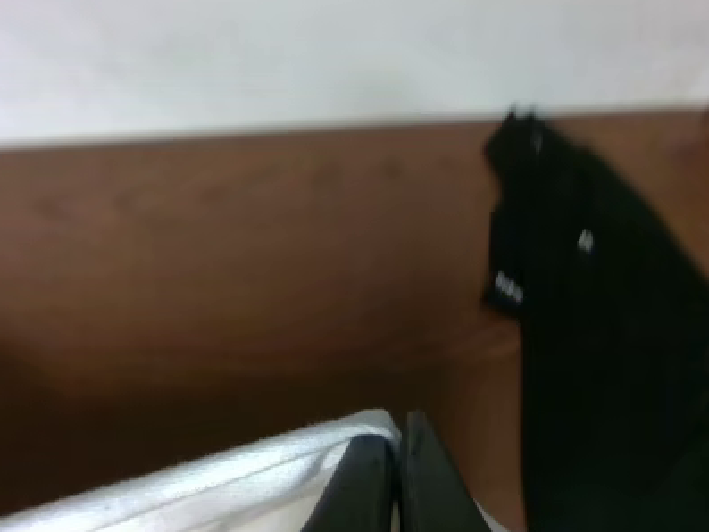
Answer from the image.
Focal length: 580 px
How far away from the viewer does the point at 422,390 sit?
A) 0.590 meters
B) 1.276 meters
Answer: A
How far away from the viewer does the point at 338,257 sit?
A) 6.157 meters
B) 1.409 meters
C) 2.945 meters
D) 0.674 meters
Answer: D
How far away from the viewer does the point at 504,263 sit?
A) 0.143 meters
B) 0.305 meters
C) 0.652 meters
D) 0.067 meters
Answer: C
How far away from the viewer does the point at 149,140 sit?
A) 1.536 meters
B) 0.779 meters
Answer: B
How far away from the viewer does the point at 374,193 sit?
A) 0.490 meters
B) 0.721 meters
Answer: B
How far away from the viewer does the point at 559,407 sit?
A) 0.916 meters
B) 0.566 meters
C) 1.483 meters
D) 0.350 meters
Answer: B
